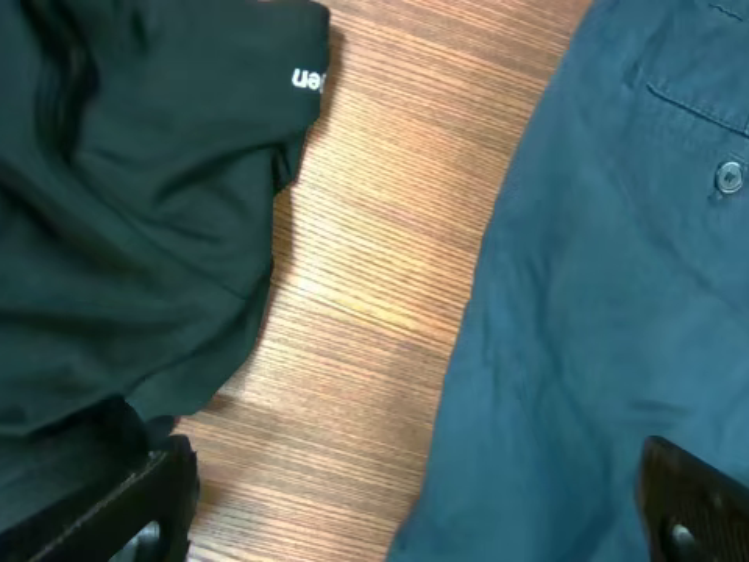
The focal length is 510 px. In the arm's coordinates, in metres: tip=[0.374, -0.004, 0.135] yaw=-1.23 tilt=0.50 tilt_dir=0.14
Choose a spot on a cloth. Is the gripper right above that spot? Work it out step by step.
Cloth: at (692, 313)
Where the gripper would land: (384, 363)
Error right in the image ~ 0.156 m
Error up in the image ~ 0.025 m
Image right, in the arm's axes = (cos(yaw), sin(yaw)) = (cos(-1.23), sin(-1.23)) = (0.334, -0.942)
Image up, in the arm's axes = (-sin(yaw), cos(yaw)) = (0.942, 0.334)
Move = error right * image right + error up * image up = 0.156 * (0.334, -0.942) + 0.025 * (0.942, 0.334) = (0.076, -0.139) m
Target = tip + move = (0.374, -0.004) + (0.076, -0.139) = (0.450, -0.143) m
Length of the move = sqrt(0.076**2 + (-0.139)**2) = 0.158 m
Lined up (within 0.02 m)? 0.158 >= 0.02, so no
